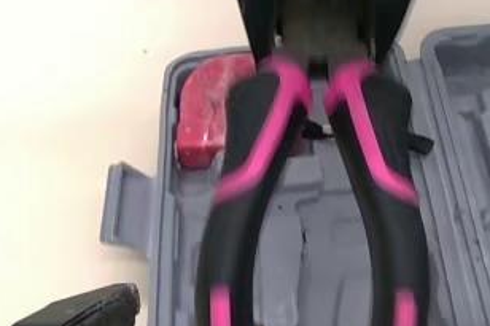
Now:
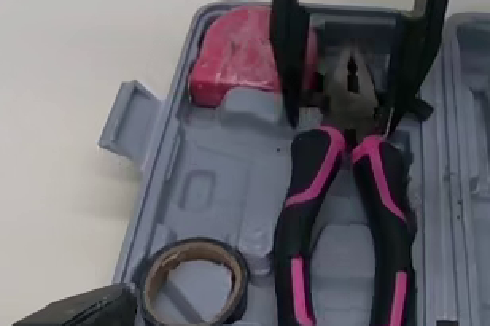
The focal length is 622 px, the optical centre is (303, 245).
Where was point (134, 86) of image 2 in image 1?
[122, 168]
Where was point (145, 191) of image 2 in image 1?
[156, 278]
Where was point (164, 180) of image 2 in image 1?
[172, 263]
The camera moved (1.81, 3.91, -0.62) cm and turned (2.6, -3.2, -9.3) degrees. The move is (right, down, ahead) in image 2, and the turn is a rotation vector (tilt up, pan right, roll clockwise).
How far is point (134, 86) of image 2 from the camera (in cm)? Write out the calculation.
Match in image 1: (122, 168)
Lens distortion: small
With the camera's turn undone = (122, 168) rotated by (-2.6, 3.2, 9.3) degrees = (172, 172)
Shift in y = 172 − 86 = 86 px
Pixels from centre = 172 − 245 = -73 px
Depth = (focal length × move down − pixels from centre × move ahead) / shift = (622 × 3.91 − (-73) × (-0.62)) / 86 = (2432.02 − 45.26) / 86 = 2386.76 / 86 = 27.8 cm
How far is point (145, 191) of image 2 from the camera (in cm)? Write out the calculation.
Match in image 1: (156, 278)
Lens distortion: small
With the camera's turn undone = (156, 278) rotated by (-2.6, 3.2, 9.3) degrees = (186, 285)
Shift in y = 285 − 191 = 94 px
Pixels from centre = 285 − 245 = 40 px
Depth = (focal length × move down − pixels from centre × move ahead) / shift = (622 × 3.91 − 40 × (-0.62)) / 94 = (2432.02 − (-24.8)) / 94 = 2456.82 / 94 = 26.1 cm
